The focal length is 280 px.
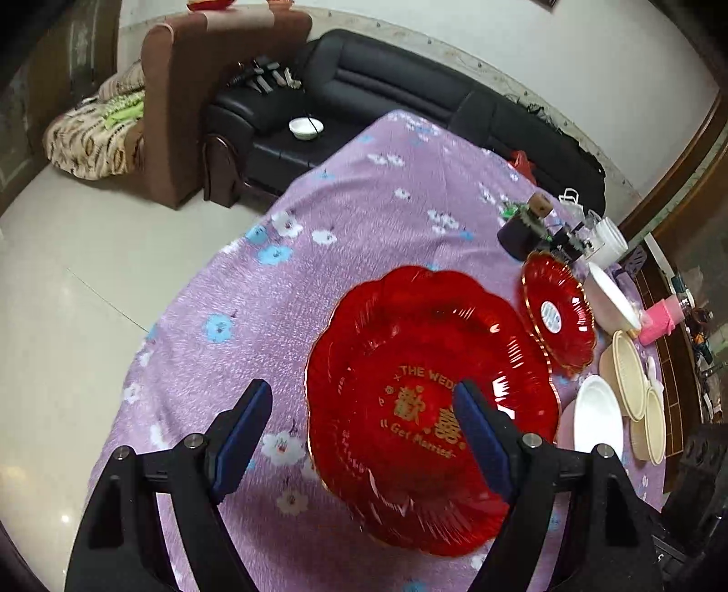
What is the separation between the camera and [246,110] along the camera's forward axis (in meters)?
0.808

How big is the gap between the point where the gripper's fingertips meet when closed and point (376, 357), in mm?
68

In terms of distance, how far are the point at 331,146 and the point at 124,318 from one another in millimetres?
1066

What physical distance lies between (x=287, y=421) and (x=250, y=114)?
1109 millimetres

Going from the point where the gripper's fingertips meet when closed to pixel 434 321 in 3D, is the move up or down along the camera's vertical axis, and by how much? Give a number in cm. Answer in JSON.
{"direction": "up", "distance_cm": 2.3}

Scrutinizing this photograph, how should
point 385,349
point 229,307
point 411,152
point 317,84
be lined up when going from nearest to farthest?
point 229,307 < point 385,349 < point 411,152 < point 317,84

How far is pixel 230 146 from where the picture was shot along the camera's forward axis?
0.920 metres

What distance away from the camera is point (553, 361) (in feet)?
0.895

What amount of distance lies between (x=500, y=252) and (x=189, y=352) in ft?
1.195

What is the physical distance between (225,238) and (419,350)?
45.62 inches

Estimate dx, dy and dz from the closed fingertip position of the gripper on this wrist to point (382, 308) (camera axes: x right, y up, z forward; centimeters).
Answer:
(1.4, 3.4, 6.1)

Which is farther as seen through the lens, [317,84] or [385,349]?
[317,84]

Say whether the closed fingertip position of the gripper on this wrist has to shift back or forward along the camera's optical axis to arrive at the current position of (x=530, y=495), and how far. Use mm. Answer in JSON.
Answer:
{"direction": "back", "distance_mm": 80}

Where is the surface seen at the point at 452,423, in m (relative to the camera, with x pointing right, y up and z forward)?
(0.069, -0.090, 0.195)

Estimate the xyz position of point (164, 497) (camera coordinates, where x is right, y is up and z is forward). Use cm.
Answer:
(-11.9, -11.4, 10.5)

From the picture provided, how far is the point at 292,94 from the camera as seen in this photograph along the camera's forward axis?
98.0 cm

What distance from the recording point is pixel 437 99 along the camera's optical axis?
1040mm

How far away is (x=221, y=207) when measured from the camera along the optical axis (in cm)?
117.5

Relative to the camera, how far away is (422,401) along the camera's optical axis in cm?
19.8

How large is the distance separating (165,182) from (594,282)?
1.489m

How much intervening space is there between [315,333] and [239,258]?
0.273 ft

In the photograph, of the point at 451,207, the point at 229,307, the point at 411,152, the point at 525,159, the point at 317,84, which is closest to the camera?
the point at 229,307

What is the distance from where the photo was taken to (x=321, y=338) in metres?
0.157

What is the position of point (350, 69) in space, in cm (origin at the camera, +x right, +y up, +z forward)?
(-6.3, 117.3, 101.3)

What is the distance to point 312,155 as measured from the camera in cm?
91.7

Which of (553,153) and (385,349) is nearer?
(385,349)

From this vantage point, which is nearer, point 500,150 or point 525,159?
point 525,159
